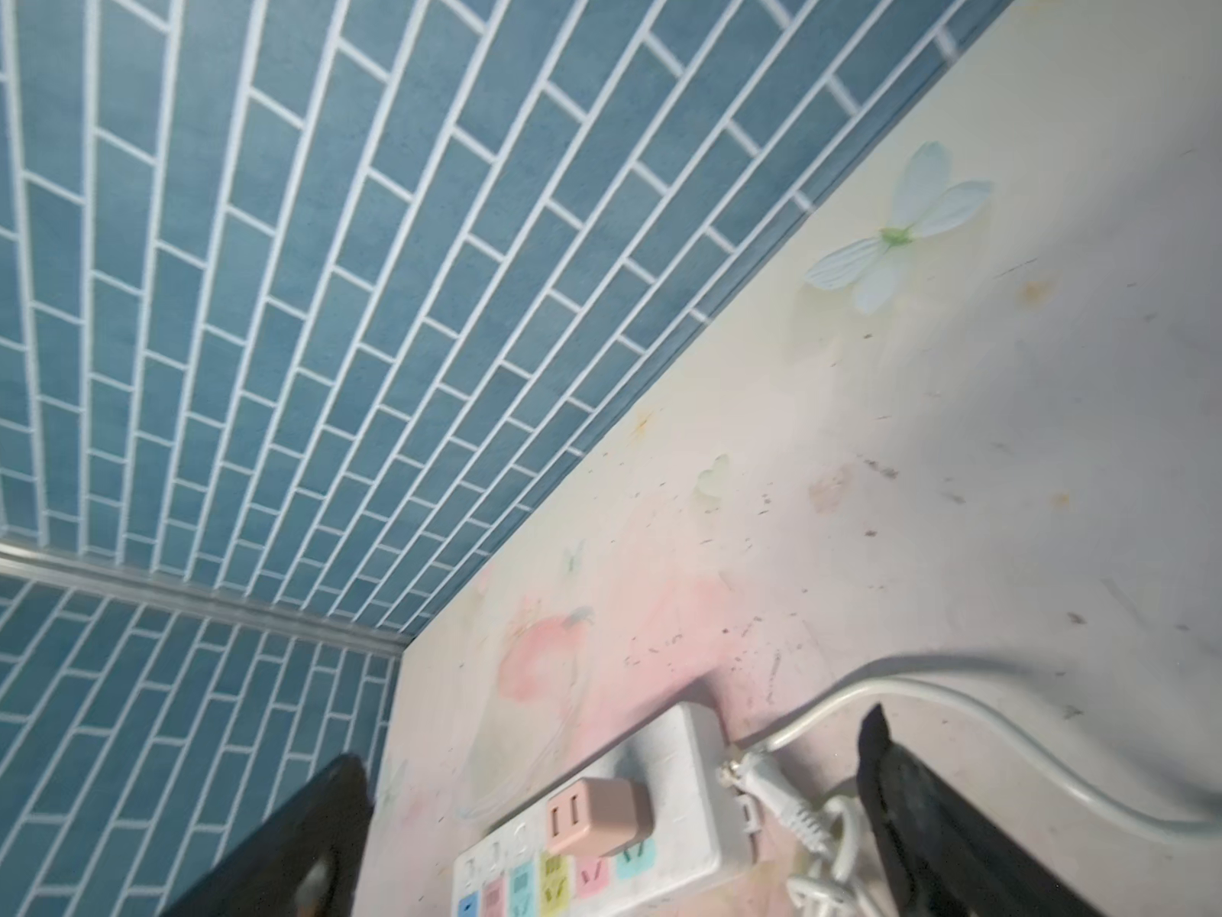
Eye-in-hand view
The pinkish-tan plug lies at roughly 27.6 centimeters from the camera.
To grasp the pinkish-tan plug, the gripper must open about 4.1 centimeters.
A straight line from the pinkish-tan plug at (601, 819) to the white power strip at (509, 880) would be 17.0 centimeters long.
